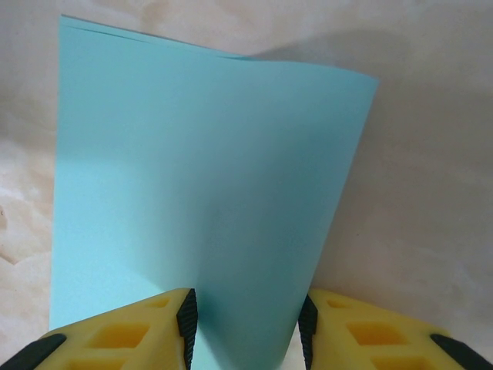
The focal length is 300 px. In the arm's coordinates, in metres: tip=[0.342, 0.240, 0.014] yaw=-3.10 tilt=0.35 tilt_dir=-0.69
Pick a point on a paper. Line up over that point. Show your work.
Paper: pixel (200, 177)
Where the gripper would land: (251, 297)
Offset right in the picture ≈ -0.016 m
Offset up in the picture ≈ 0.038 m
Picture right, in the arm's axes = (cos(yaw), sin(yaw)) = (cos(-3.10), sin(-3.10)) = (-0.999, -0.042)
Picture up, in the arm's axes = (-sin(yaw), cos(yaw)) = (0.042, -0.999)
Move = offset right * picture right + offset up * picture up = -0.016 * (-0.999, -0.042) + 0.038 * (0.042, -0.999) = (0.018, -0.037) m
New position = tip + move = (0.342, 0.240) + (0.018, -0.037) = (0.360, 0.203) m
Distance to move = sqrt(0.018^2 + (-0.037)^2) = 0.041 m
Lined up already (within 0.02 m)? 0.041 >= 0.02, so no
